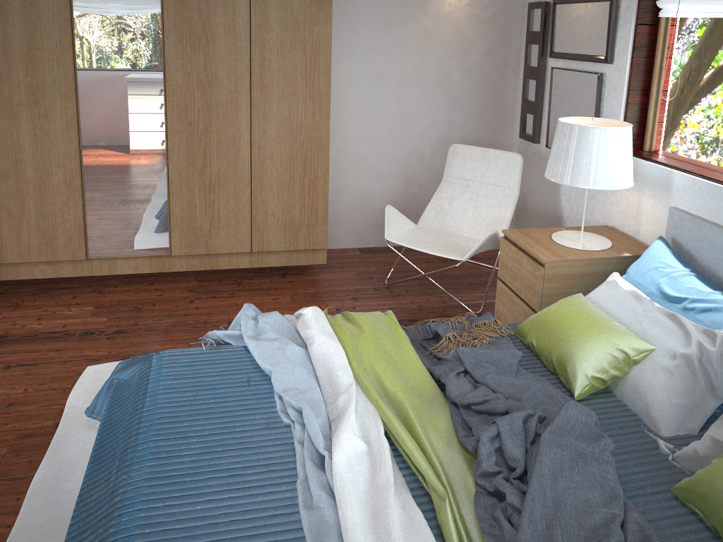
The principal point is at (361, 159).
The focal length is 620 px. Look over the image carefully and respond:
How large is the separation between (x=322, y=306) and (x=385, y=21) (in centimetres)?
185

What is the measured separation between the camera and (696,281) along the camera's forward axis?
7.98 feet

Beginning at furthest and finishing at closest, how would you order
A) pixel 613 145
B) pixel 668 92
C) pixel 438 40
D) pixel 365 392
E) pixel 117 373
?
pixel 438 40 > pixel 668 92 > pixel 613 145 > pixel 117 373 > pixel 365 392

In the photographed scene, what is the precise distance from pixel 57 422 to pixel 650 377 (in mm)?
2134

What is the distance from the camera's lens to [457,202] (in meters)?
3.84

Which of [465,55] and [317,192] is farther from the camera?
[465,55]

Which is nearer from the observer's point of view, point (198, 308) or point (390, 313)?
point (390, 313)

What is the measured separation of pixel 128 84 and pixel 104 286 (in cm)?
120

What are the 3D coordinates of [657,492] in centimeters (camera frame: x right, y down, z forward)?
(80, 90, 165)

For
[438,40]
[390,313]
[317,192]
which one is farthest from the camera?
[438,40]

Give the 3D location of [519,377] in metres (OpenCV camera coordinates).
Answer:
(0.48, 0.67, 1.89)

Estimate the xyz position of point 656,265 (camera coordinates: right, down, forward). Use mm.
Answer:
(1226, 442, 2556)

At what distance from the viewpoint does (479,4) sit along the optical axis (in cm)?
412

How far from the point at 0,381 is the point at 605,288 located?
8.29 ft

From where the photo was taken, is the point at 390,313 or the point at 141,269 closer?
the point at 390,313

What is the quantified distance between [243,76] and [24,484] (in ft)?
6.69

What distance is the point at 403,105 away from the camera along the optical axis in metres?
4.15

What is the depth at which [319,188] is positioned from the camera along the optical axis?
352cm

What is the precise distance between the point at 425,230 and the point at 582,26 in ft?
4.91

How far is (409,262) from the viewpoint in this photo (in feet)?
11.3

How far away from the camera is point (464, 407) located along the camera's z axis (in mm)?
1856

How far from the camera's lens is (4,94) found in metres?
3.07

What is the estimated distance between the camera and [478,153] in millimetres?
3819
